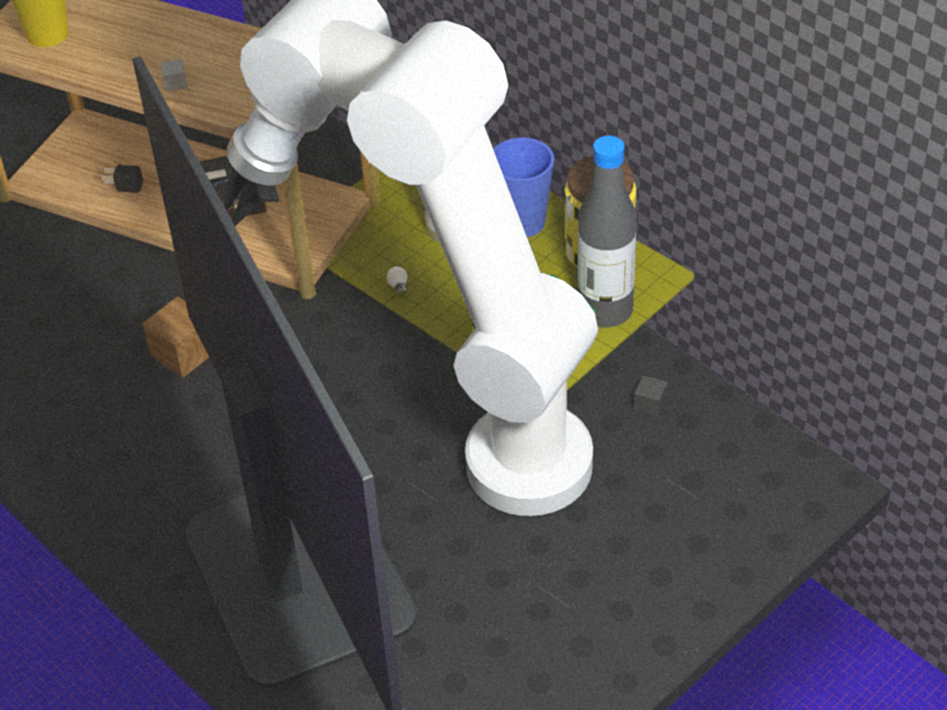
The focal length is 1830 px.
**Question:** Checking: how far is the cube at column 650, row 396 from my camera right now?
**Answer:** 1.87 meters, roughly.

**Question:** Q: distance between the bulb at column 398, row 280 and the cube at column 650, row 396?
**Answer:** Around 0.32 meters.

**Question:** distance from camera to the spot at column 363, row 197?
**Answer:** Somewhere near 2.11 meters.

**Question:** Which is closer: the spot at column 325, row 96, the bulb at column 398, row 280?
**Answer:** The spot at column 325, row 96 is closer.

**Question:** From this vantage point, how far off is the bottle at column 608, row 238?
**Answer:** Approximately 1.87 meters.

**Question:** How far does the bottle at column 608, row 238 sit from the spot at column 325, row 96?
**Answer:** It comes to 0.38 meters.

